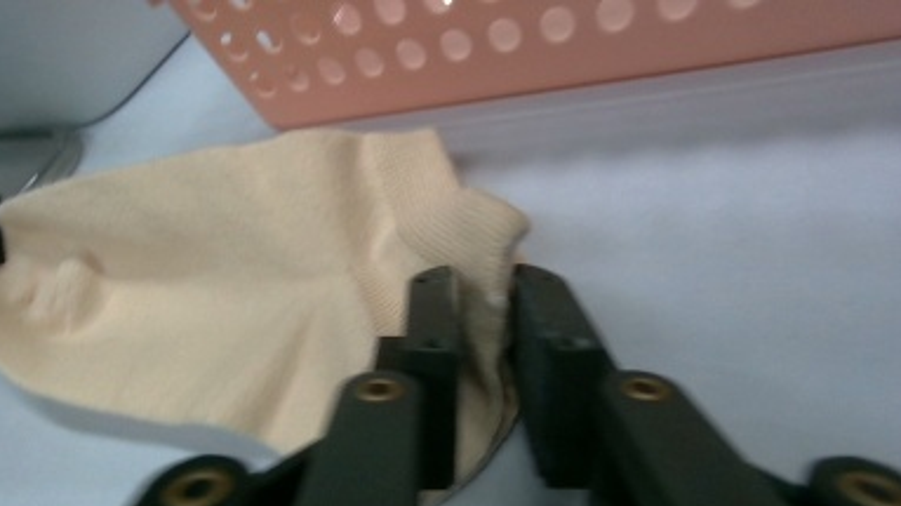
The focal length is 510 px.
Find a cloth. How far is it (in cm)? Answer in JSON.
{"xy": [194, 295], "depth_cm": 14.8}
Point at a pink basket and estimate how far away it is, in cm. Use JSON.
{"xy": [325, 60], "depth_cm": 16.5}
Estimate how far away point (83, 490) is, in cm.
13.1
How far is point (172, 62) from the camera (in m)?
0.29
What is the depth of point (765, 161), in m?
0.12
